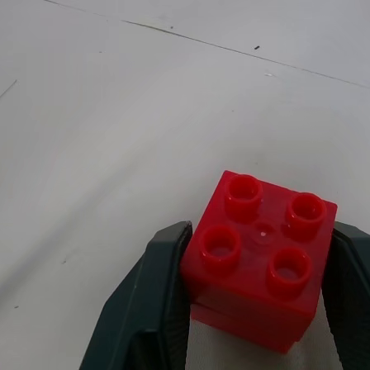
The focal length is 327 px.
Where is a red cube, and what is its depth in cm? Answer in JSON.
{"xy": [261, 257], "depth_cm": 7.5}
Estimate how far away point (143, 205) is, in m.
0.125
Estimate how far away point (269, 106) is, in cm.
16.3
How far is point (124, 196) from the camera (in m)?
0.127
